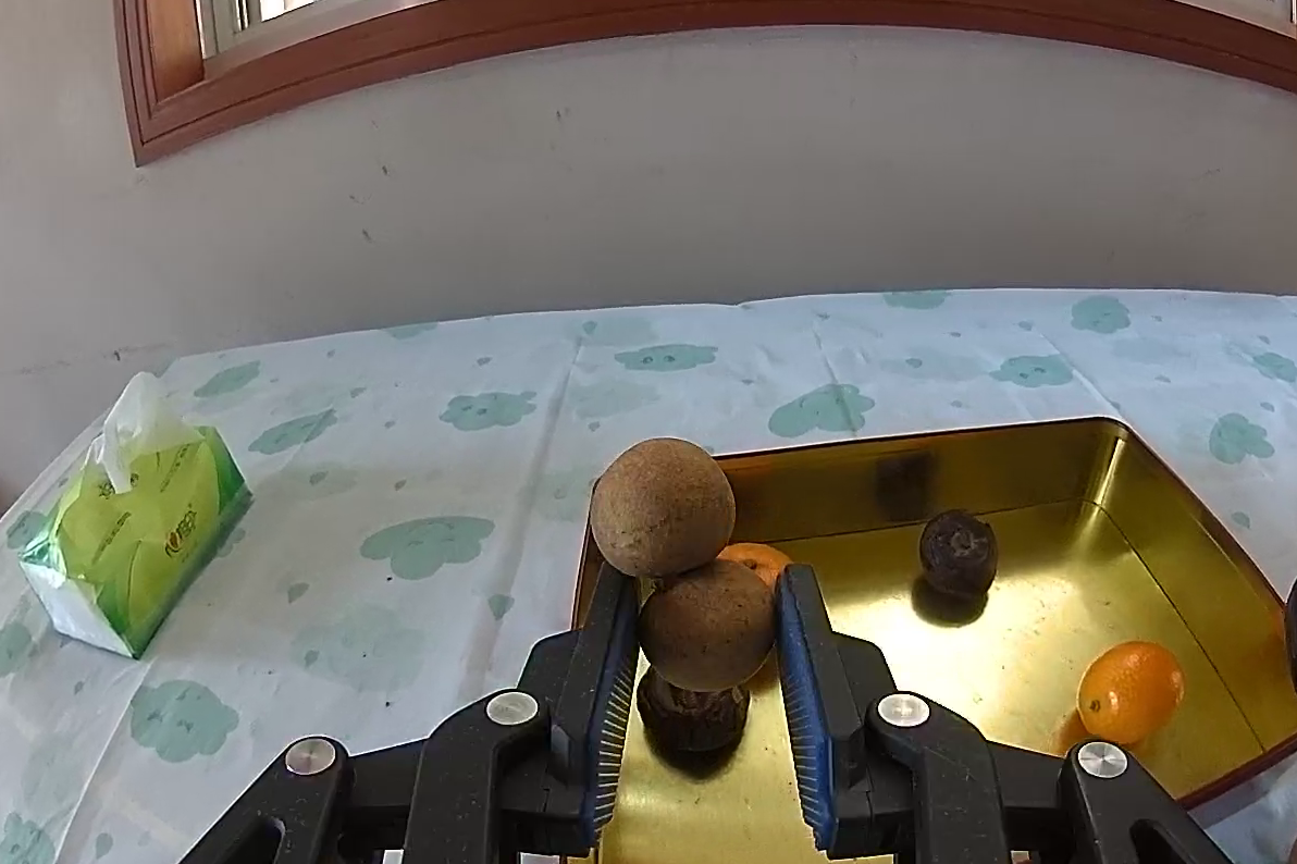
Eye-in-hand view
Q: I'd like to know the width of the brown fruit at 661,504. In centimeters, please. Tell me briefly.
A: Looks like 2.5 centimeters.
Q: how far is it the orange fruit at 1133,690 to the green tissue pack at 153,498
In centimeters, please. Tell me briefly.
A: About 43.7 centimeters.
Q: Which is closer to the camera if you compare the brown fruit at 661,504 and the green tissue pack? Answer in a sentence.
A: The brown fruit is closer.
